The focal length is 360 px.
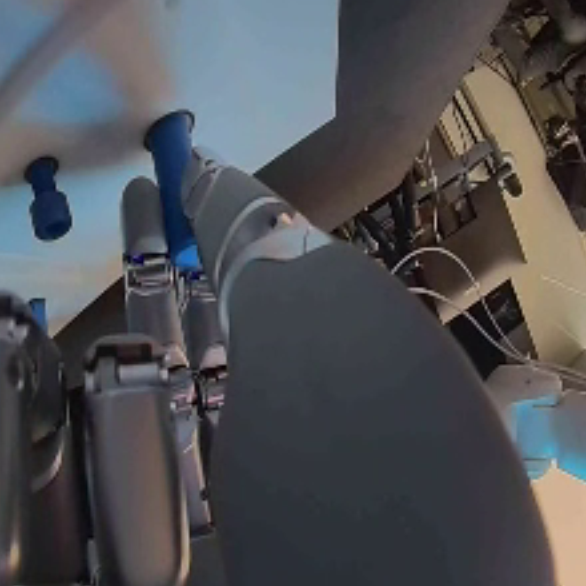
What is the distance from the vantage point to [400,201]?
2.485 ft

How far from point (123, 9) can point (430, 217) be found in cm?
151.1

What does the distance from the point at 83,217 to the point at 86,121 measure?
0.055 metres

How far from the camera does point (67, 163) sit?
10.8cm

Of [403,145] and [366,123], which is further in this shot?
[403,145]

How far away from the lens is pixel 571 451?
0.342 metres

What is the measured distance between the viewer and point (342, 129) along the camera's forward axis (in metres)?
0.267

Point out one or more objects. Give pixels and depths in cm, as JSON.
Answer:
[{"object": "blue peg", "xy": [169, 169], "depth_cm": 12.9}]

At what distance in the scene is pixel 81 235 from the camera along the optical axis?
153mm

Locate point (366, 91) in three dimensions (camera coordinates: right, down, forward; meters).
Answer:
(0.051, -0.111, 0.232)

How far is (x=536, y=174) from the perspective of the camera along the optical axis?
2660mm

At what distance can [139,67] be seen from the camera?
9.6cm

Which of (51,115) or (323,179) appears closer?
(51,115)

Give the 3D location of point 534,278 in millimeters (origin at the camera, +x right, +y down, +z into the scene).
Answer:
(2131, -123, 2775)

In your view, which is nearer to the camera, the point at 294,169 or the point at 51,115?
the point at 51,115

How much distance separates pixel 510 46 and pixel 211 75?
2.989m

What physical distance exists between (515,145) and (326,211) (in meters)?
3.000

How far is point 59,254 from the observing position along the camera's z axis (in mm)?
153
